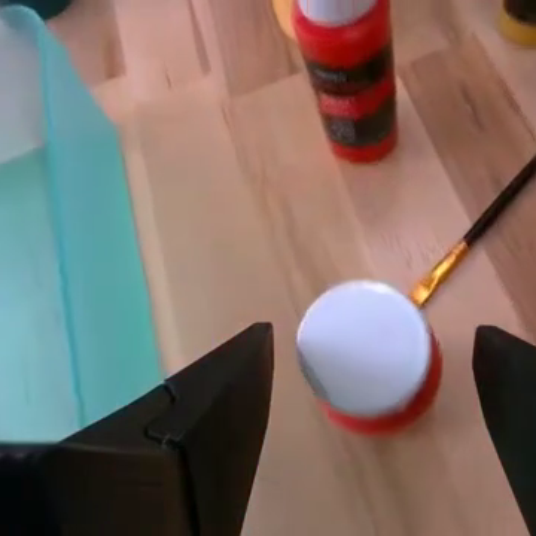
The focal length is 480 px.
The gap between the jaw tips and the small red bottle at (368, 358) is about 17 millimeters.
